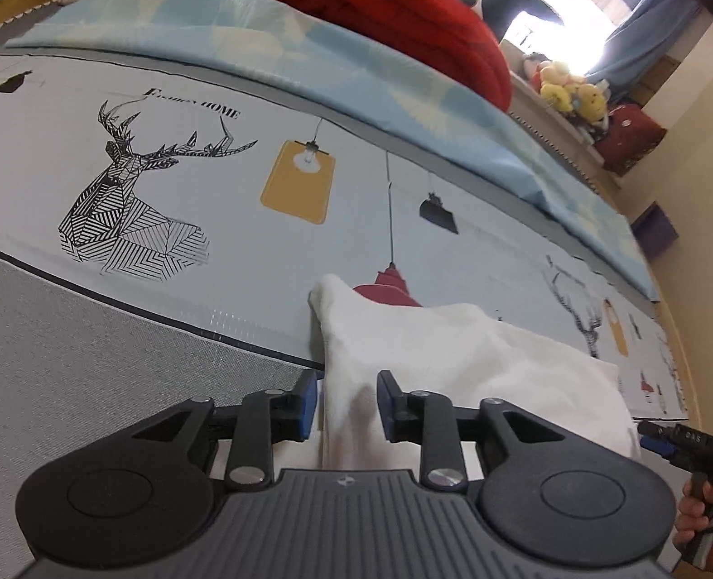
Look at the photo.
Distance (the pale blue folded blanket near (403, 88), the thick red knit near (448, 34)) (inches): 6.3
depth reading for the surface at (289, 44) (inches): 18.3
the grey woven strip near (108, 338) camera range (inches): 6.5
